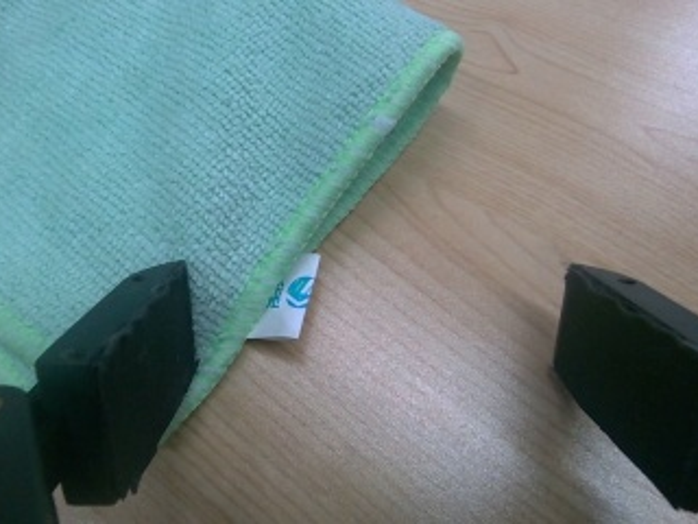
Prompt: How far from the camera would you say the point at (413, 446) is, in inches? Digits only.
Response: 3.8

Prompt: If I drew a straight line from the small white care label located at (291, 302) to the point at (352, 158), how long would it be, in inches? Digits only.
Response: 1.3

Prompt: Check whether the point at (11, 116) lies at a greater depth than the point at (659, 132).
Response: No.

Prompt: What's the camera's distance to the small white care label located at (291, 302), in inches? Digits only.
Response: 3.9

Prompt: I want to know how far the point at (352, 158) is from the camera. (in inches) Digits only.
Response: 3.7

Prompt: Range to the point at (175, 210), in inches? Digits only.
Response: 3.7

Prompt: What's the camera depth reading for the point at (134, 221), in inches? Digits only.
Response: 3.8

